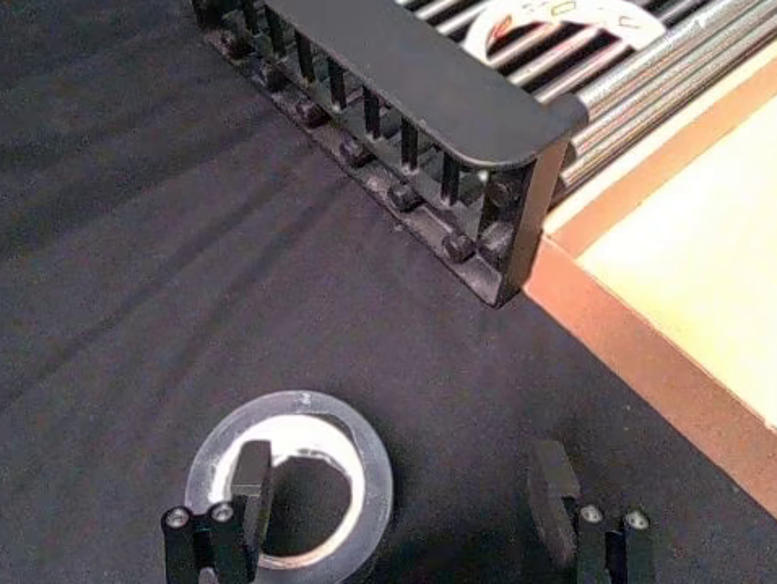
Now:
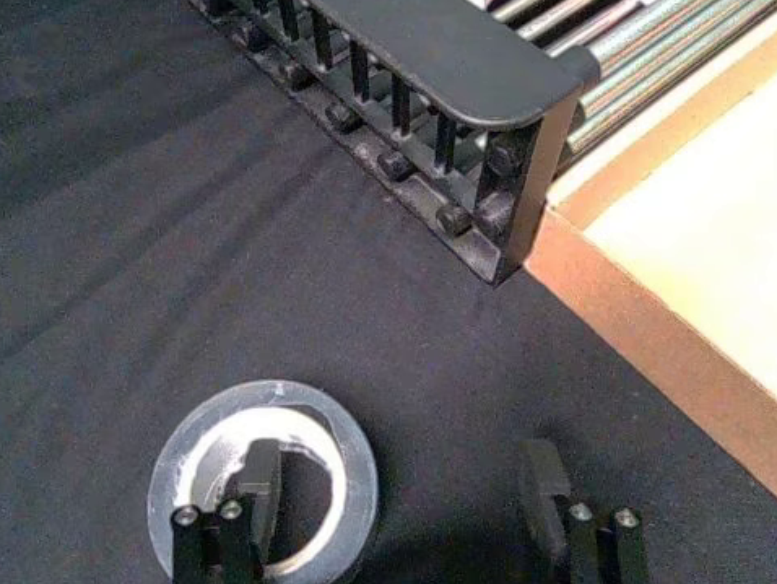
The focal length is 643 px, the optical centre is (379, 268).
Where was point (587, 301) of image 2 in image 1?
[582, 323]
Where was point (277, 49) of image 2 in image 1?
[294, 90]
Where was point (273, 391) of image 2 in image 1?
[301, 400]
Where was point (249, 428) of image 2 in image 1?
[277, 435]
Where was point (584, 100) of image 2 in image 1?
[575, 140]
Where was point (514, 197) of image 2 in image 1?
[513, 227]
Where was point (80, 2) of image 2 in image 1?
[111, 45]
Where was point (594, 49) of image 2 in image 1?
[582, 96]
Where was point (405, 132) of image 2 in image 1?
[413, 167]
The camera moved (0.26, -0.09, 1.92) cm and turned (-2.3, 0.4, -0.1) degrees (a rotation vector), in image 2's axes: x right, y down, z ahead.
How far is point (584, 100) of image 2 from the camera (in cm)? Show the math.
Match in image 1: (575, 140)
Lens distortion: small
Without the rotation = (575, 140) rotated by (2.3, -0.4, 0.1) degrees = (572, 114)
Shift in y = 114 − 100 = 14 px
Pixels from centre = 114 − 268 = -154 px
Depth = (focal length × move down − pixels from centre × move ahead) ÷ shift = (643 × (-0.09) − (-154) × 1.92) ÷ 14 = (-57.87 − (-295.68)) ÷ 14 = 237.81 ÷ 14 = 17.0 cm
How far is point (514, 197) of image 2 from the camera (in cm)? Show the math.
Match in image 1: (513, 227)
Lens distortion: small
Without the rotation = (513, 227) rotated by (2.3, -0.4, 0.1) degrees = (509, 201)
Shift in x = 509 − 514 = -5 px, too small to triangulate
Depth by eye ≈ 17.7 cm
